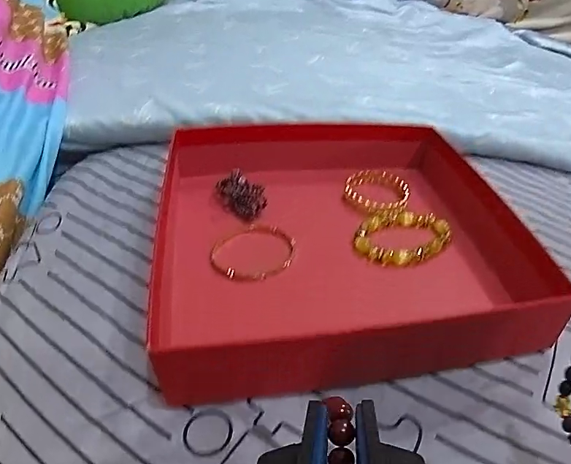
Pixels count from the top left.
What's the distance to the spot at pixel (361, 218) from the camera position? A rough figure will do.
approx. 36 cm
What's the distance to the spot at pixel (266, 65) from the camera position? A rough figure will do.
approx. 56 cm
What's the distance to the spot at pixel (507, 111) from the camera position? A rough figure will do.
approx. 52 cm
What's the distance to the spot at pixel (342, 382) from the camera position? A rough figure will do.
approx. 22 cm
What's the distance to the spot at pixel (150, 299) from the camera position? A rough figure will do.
approx. 21 cm
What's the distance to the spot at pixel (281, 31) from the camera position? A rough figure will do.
approx. 74 cm
